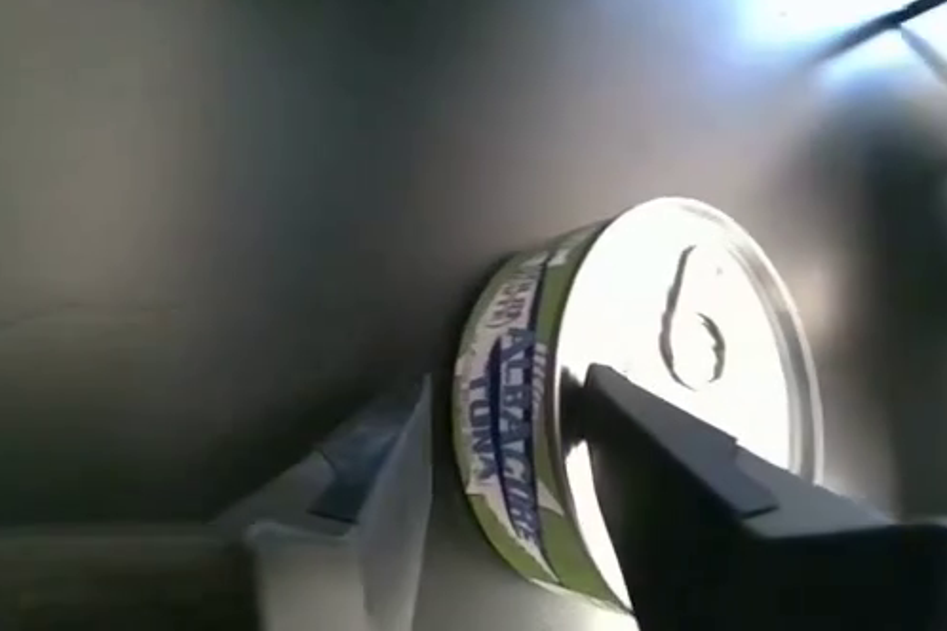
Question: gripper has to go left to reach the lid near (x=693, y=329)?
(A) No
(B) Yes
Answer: (A) No

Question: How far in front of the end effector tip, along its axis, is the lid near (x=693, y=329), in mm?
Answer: 11mm.

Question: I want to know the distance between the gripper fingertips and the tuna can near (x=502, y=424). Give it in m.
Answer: 0.007m.

